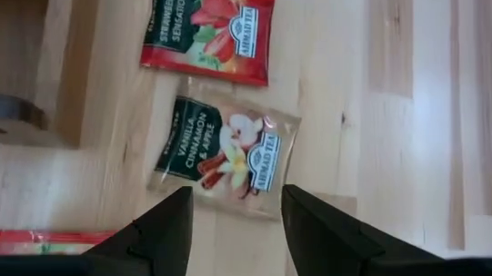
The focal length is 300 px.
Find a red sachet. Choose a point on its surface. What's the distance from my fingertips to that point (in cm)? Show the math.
Where the fingertips would meet: pixel (239, 200), depth ≈ 11.0 cm
Red sachet: pixel (209, 24), depth ≈ 17.3 cm
Forward = object depth - fingertip depth = 17.3 - 11.0 = 6.3 cm
Right of the fingertips ≈ -1.2 cm
Down from the fingertips ≈ -9.2 cm
Distance = √(forward² + right² + down²) = √(6.3² + (-1.2)² + (-9.2)²) = 11.2 cm
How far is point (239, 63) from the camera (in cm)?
17.5
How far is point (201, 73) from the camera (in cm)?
17.0
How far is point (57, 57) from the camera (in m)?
0.11
